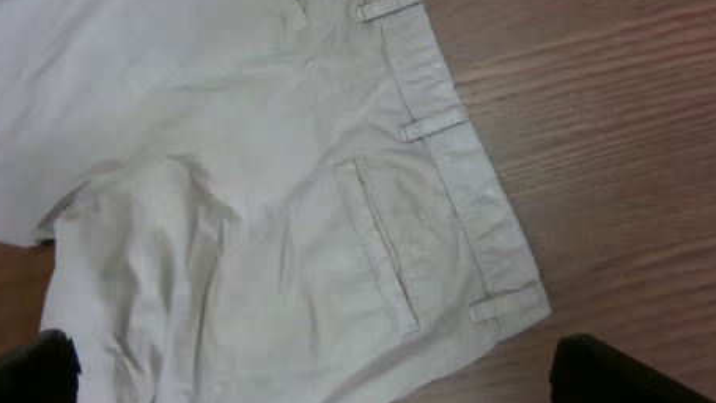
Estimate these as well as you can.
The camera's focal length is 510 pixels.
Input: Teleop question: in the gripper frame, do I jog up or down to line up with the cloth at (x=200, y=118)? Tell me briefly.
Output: You'd move down.
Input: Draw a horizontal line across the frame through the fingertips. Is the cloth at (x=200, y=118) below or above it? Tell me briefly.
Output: The cloth at (x=200, y=118) appears above the fingertips in the frame.
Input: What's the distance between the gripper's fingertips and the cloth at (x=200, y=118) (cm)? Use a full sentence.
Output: From the fingertips, the distance to the cloth at (x=200, y=118) comes to 39.4 centimeters.
